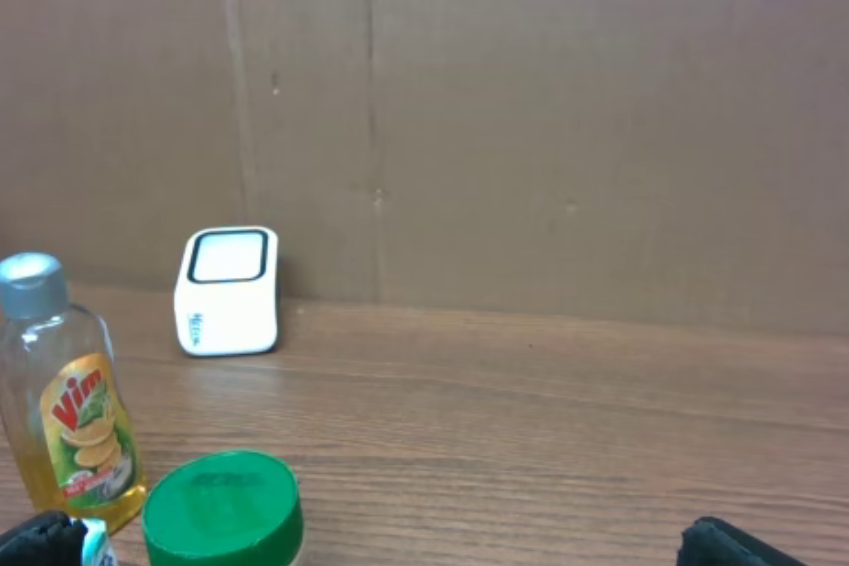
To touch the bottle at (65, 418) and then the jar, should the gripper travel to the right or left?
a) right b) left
a)
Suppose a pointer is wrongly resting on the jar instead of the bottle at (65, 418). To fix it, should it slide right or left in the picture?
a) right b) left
b)
